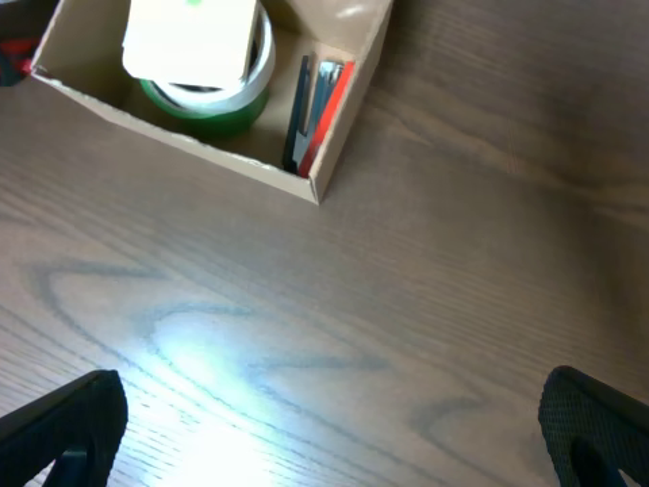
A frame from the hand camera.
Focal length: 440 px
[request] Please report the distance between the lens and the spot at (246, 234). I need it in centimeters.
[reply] Around 35.9 cm
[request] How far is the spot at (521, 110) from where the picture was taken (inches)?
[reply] Around 14.3 in
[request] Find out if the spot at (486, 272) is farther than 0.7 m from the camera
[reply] No
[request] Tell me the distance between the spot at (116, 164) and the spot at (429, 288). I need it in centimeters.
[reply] Around 27.7 cm
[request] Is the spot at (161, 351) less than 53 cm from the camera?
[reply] Yes
